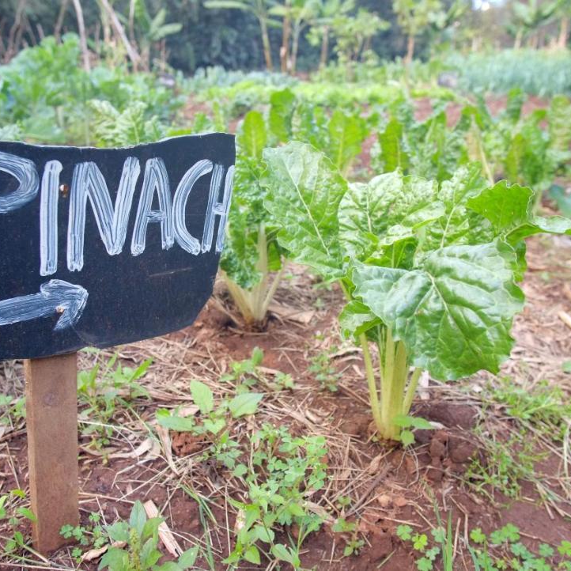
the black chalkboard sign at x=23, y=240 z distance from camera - 0.505 m
